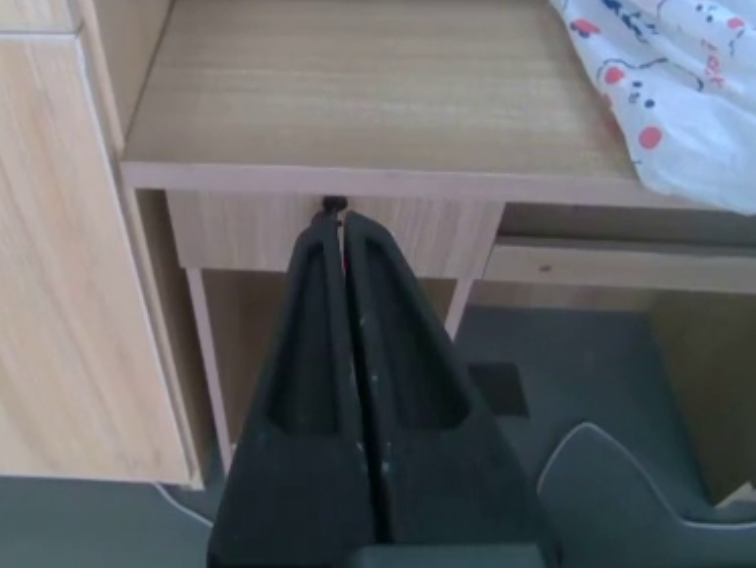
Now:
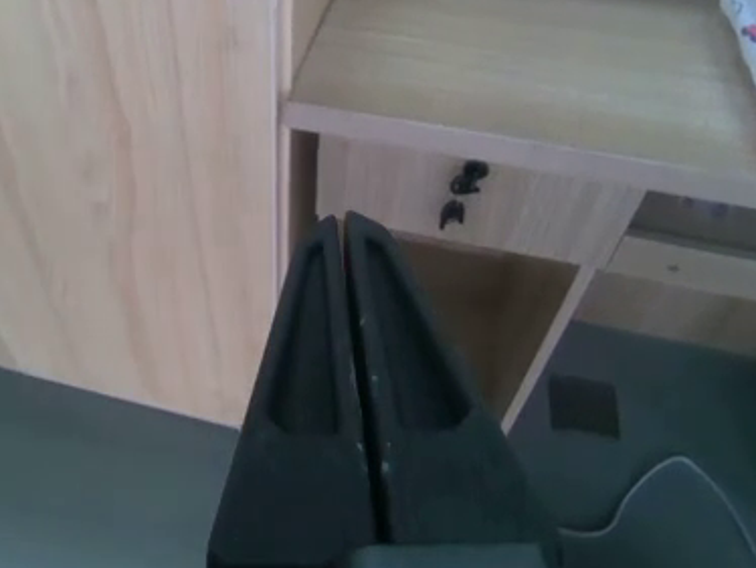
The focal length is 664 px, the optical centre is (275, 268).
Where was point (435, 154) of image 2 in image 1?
[292, 195]
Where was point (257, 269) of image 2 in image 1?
[131, 331]
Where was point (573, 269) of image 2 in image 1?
[451, 283]
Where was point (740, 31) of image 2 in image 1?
[569, 25]
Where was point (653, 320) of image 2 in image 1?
[541, 294]
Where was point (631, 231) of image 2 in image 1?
[499, 240]
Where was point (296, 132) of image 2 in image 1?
[140, 191]
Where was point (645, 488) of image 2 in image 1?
[558, 461]
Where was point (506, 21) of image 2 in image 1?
[345, 38]
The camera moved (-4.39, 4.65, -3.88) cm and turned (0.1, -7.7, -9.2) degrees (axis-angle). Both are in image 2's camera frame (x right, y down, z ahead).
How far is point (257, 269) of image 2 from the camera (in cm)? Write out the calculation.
In image 1: (131, 331)
Lens distortion: small
Without the rotation = (131, 331) rotated by (-0.1, 7.7, 9.2) degrees = (214, 315)
Disparity in y = 315 − 269 = 46 px
Pixels from centre = 315 − 268 = 47 px
Depth = (focal length × move down − pixels from centre × move ahead) ÷ disparity = (664 × 4.65 − 47 × (-3.88)) ÷ 46 = (3087.6 − (-182.36)) ÷ 46 = 3269.96 ÷ 46 = 71.1 cm
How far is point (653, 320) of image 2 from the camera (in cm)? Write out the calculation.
In image 1: (541, 294)
Lens distortion: small
Without the rotation = (541, 294) rotated by (-0.1, 7.7, 9.2) degrees = (642, 349)
Disparity in y = 349 − 320 = 29 px
Pixels from centre = 349 − 268 = 81 px
Depth = (focal length × move down − pixels from centre × move ahead) ÷ disparity = (664 × 4.65 − 81 × (-3.88)) ÷ 29 = (3087.6 − (-314.28)) ÷ 29 = 3401.88 ÷ 29 = 117.3 cm
